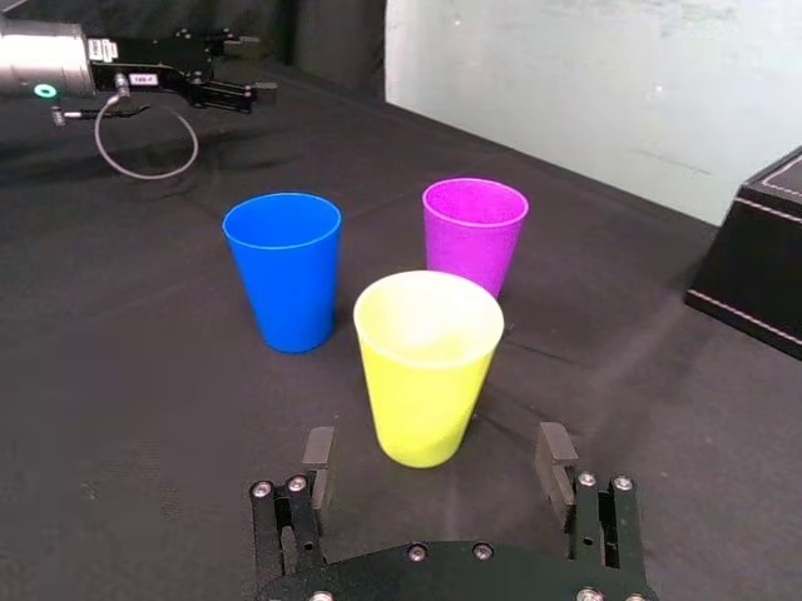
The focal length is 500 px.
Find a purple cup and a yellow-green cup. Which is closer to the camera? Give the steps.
Purple cup: pixel (460, 209), depth ~ 33.7 cm
Yellow-green cup: pixel (430, 326), depth ~ 24.7 cm
Depths: 24.7 < 33.7
Answer: yellow-green cup
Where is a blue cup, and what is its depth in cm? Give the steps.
Position in the image: (282, 234)
Edge pixels: (281, 193), (281, 351)
Apparent span = 351 - 193 = 158 px
Actual span ~ 9.5 cm
Depth = focal length * actual span / apparent span = 500 * 9.5 / 158 = 30.1 cm
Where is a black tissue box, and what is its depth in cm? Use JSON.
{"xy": [747, 284], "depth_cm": 32.3}
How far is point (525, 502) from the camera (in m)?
0.233
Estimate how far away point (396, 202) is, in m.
0.471
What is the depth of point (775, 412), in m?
0.282
